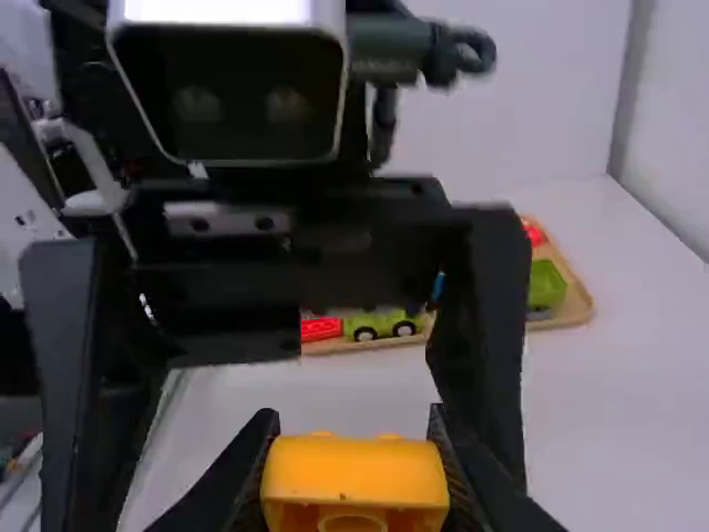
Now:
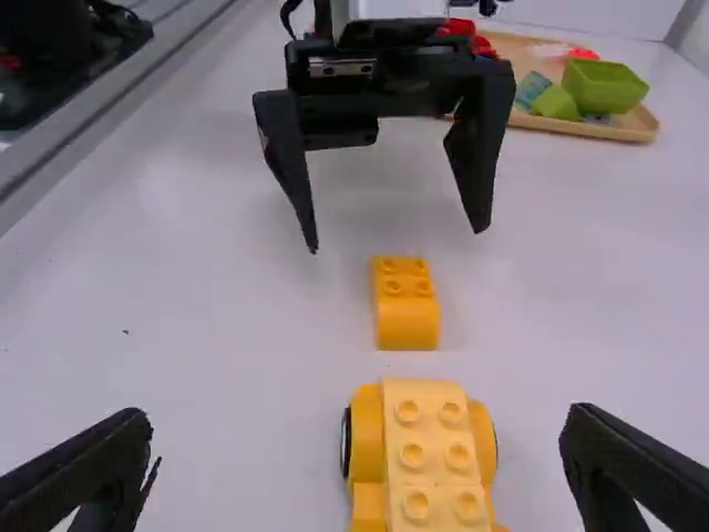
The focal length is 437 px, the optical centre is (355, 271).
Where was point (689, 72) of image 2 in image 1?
[631, 210]
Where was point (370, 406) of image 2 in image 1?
out of view
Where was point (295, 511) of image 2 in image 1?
out of view
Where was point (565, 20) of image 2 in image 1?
[515, 180]
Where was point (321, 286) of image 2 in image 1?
out of view
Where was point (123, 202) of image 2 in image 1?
hidden
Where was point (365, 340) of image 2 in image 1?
out of view
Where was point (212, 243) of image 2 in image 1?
out of view
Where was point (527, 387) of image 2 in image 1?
out of view
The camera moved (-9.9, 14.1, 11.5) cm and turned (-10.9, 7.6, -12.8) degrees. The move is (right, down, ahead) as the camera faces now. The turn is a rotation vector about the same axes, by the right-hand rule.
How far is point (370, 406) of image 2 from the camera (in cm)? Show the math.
Same point in image 1: out of view, so can't triangulate
Depth: about 16.7 cm
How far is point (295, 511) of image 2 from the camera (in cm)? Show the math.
Same point in image 1: out of view, so can't triangulate
Depth: about 16.9 cm
